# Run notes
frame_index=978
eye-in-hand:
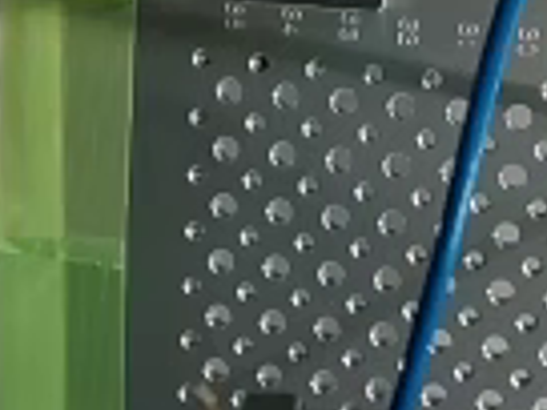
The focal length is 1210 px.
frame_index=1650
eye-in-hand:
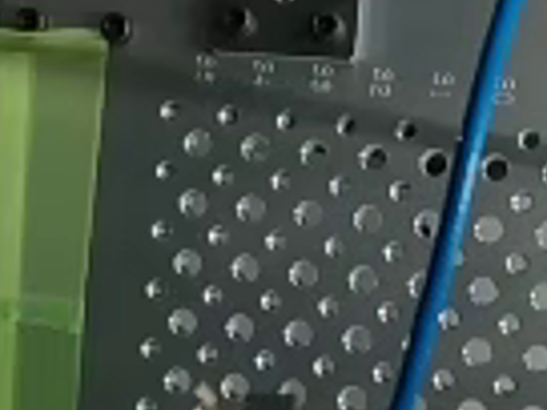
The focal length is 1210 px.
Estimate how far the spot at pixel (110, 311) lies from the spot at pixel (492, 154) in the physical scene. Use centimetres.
13.9 cm
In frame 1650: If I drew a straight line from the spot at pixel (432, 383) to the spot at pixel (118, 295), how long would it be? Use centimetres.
11.1 cm
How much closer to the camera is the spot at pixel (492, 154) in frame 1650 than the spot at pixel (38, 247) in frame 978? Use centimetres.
6.3 cm
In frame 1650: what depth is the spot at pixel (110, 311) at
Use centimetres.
41.7 cm
